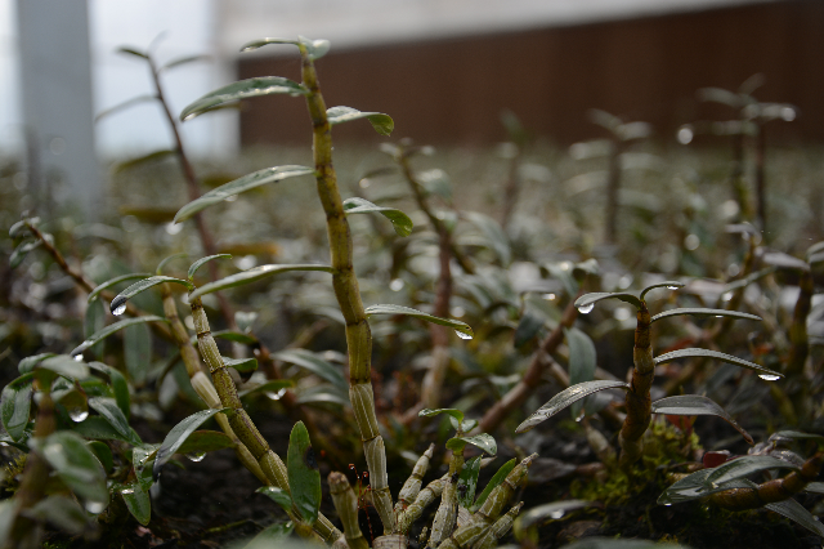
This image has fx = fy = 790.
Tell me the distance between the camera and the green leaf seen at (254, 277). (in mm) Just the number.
206
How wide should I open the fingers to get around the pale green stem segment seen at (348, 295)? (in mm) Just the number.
7
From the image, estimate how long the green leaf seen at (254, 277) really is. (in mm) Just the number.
37
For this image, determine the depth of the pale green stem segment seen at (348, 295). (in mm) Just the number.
229
